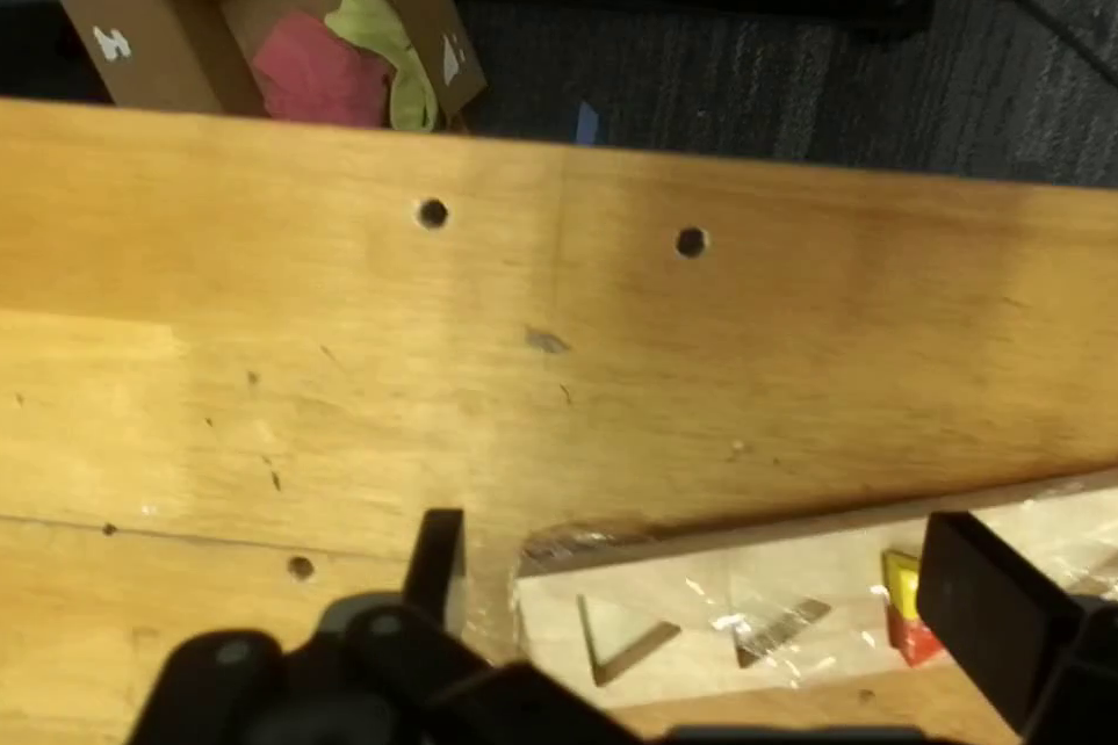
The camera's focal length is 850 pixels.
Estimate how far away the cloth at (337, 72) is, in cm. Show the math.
Real span ≈ 17.1 cm
Endpoints: (253, 59), (388, 80)
Apparent span = √((388 − 253)² + (80 − 59)²) = 137 px
Depth = focal length × real span ÷ apparent span = 850 × 17.1 ÷ 137 = 106.1 cm
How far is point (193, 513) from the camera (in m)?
0.291
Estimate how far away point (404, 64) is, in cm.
100.5
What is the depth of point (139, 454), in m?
0.286
